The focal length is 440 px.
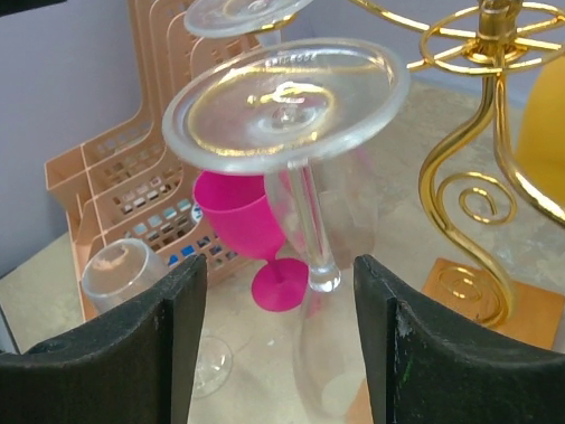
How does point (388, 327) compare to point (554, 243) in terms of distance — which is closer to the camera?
point (388, 327)

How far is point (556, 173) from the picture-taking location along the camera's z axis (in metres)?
0.266

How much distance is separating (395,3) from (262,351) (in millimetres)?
587

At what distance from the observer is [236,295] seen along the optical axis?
0.522 m

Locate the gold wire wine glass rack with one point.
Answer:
(492, 19)

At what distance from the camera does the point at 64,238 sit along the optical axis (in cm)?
69.3

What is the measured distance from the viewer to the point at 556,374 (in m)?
0.044

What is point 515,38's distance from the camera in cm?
16.6

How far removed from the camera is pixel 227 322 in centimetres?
50.0

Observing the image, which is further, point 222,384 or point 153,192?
point 153,192

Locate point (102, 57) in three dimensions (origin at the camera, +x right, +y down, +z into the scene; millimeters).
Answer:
(-280, -240, 681)

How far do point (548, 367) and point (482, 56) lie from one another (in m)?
0.157

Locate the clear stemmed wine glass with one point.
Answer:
(288, 111)

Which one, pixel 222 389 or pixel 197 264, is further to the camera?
pixel 222 389

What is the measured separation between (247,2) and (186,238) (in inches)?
12.81

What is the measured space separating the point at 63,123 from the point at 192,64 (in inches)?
15.79

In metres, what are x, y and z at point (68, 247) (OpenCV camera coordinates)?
(-0.329, 0.055, 0.672)

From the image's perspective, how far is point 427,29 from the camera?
185 millimetres

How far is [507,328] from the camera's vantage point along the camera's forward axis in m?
0.390
